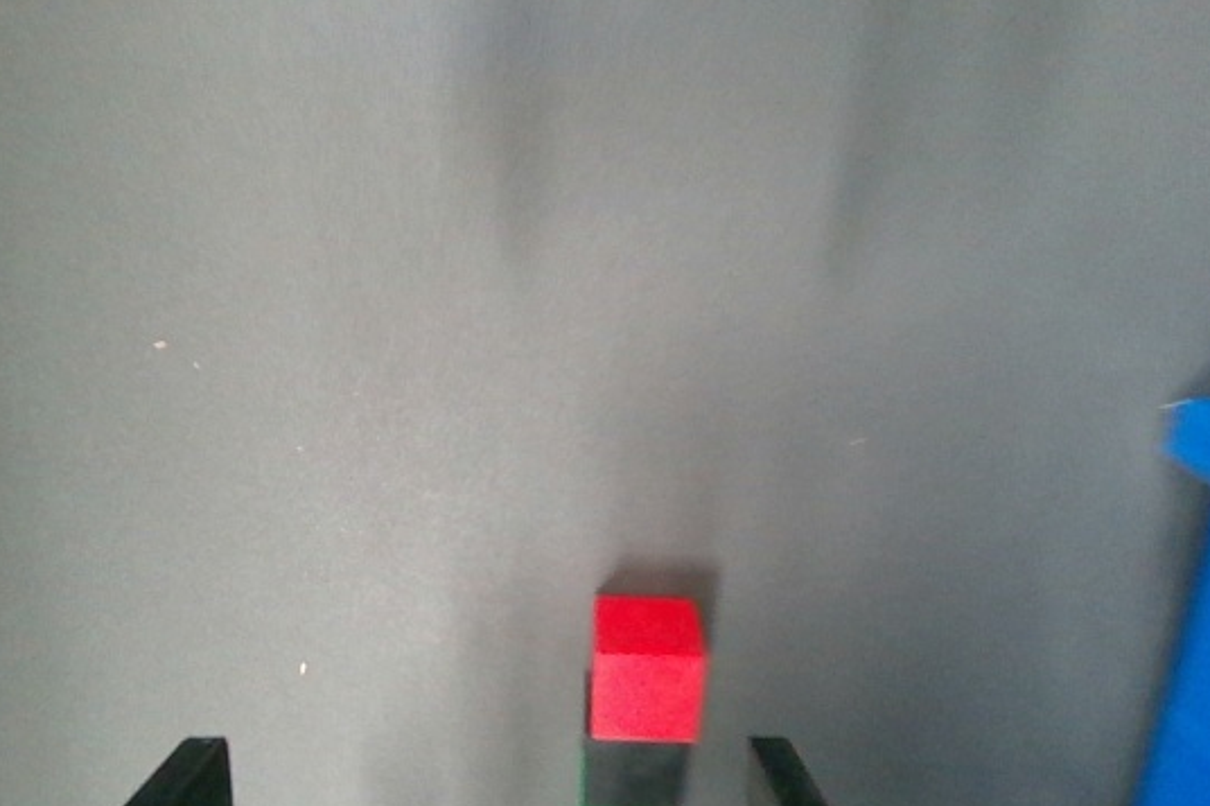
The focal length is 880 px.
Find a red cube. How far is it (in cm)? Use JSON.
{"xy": [649, 651], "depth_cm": 26.8}
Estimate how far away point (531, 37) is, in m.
0.243
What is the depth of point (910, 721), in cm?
32.2
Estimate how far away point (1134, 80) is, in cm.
23.8
